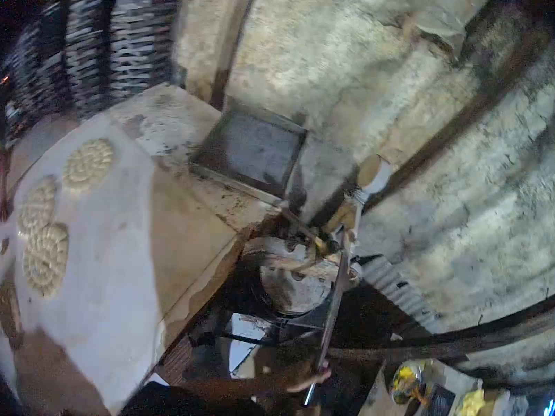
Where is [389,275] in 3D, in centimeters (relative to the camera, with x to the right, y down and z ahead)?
(76.9, 46.0, 127.1)

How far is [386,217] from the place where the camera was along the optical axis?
3.772 feet

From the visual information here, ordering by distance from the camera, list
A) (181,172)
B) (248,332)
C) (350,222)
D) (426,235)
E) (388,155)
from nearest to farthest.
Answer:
(350,222)
(181,172)
(388,155)
(426,235)
(248,332)

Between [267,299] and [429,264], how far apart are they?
1072mm

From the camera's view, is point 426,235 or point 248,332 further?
point 248,332

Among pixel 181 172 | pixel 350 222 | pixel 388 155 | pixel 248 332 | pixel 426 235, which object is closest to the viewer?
pixel 350 222

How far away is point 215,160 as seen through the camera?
0.862 metres

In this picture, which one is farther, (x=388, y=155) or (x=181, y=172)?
(x=388, y=155)

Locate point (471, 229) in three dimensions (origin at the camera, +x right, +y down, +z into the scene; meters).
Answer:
(1.025, 0.099, 0.778)

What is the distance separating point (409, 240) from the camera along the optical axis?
111.8 cm

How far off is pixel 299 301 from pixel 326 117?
92.8cm

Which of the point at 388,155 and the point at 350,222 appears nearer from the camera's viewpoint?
the point at 350,222

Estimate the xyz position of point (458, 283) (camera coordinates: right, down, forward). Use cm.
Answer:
(118.3, 48.4, 95.4)

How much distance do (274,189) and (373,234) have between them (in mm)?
790

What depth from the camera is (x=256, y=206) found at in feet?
2.617

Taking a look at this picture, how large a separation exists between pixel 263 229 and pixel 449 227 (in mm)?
1013

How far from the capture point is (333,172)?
1.301 metres

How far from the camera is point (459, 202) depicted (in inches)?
31.51

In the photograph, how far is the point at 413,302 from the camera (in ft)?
3.994

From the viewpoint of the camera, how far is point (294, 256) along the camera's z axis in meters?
0.631

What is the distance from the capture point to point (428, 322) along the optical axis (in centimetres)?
116.6

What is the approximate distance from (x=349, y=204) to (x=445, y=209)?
763mm

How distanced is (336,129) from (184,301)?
107.5cm
